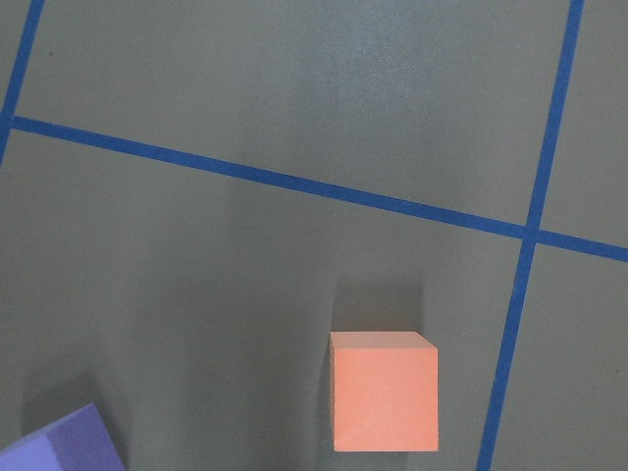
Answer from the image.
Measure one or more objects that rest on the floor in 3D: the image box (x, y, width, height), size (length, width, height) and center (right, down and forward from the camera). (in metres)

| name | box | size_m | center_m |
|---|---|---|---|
| orange cube | [330, 332, 109, 119] | [0.063, 0.062, 0.062] | [0.042, 0.097, 0.302] |

